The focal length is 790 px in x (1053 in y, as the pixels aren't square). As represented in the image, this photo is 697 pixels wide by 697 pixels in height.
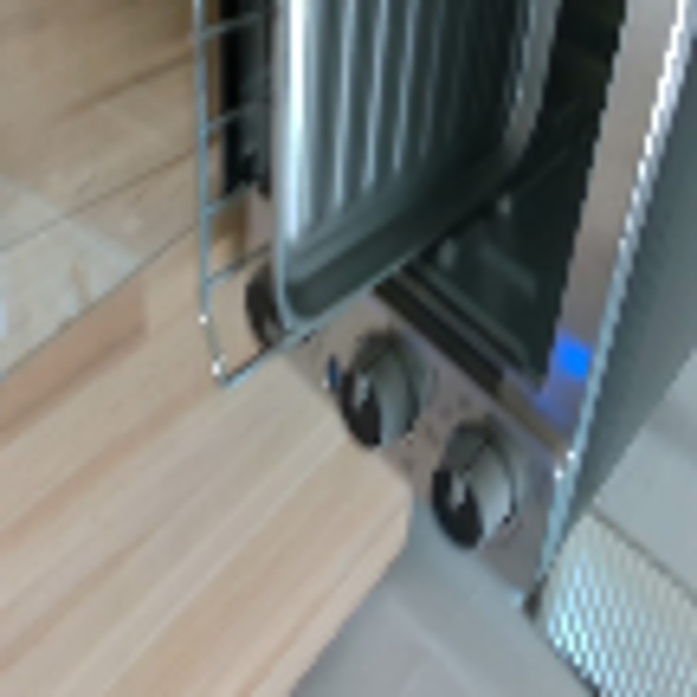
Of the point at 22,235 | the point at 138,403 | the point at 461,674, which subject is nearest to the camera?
the point at 22,235

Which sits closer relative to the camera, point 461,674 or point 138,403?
point 138,403

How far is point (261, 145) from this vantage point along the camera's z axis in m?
0.41

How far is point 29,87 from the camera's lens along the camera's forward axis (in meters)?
0.33

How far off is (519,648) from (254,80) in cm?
59.3

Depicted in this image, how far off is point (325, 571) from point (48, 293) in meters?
0.40

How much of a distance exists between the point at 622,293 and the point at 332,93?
130mm

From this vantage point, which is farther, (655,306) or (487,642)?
(487,642)

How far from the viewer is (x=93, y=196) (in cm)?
37.3

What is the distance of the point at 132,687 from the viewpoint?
542 millimetres

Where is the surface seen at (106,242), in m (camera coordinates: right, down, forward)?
(-0.117, -0.039, 0.389)

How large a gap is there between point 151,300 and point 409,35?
6.98 inches

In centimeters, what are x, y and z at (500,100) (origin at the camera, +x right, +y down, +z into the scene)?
(8.2, -10.1, 42.8)

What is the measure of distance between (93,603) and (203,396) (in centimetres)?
11.0

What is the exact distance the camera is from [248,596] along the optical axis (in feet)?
2.04

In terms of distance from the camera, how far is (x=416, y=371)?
38.2 cm

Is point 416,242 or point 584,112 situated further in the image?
point 584,112

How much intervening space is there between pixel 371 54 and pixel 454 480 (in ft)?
0.47

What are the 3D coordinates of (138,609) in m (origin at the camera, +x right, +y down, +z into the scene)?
(-0.133, 0.125, 0.516)

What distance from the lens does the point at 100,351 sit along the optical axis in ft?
1.35

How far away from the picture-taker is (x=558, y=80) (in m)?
0.46

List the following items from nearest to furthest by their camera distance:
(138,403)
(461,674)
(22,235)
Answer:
(22,235) < (138,403) < (461,674)

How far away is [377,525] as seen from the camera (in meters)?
0.77
